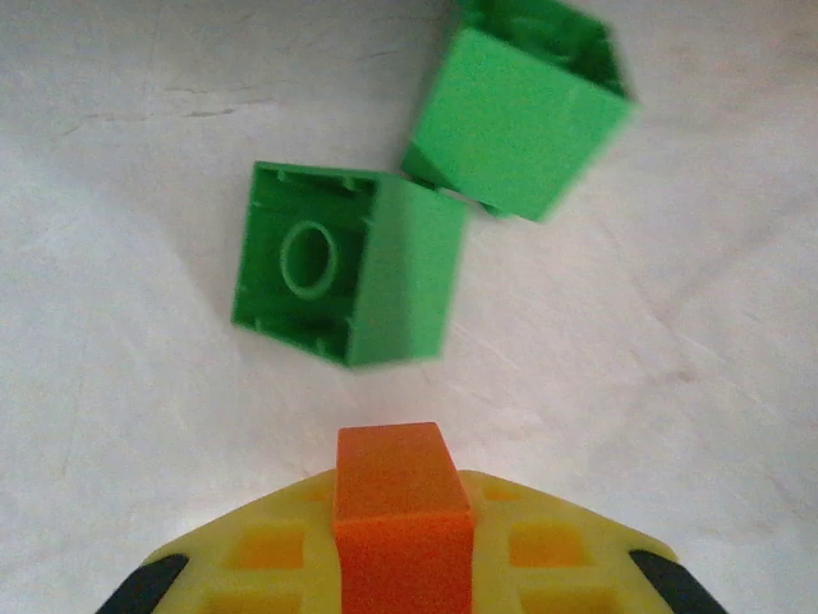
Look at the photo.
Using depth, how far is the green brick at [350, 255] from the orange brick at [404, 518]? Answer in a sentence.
The direct distance between the green brick at [350, 255] and the orange brick at [404, 518] works out to 4.4 cm.
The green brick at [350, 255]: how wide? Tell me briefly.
The width of the green brick at [350, 255] is 4.0 cm.
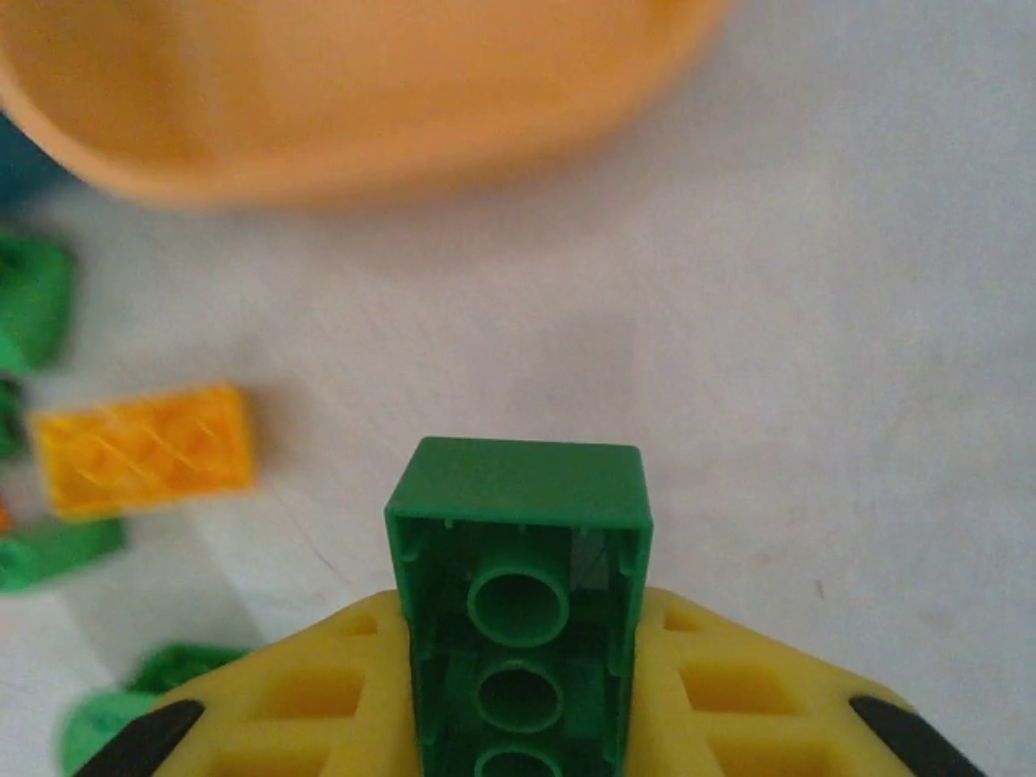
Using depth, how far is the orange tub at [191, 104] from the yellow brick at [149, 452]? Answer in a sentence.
The direct distance between the orange tub at [191, 104] and the yellow brick at [149, 452] works out to 10.3 cm.
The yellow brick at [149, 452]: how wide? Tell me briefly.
The width of the yellow brick at [149, 452] is 3.2 cm.
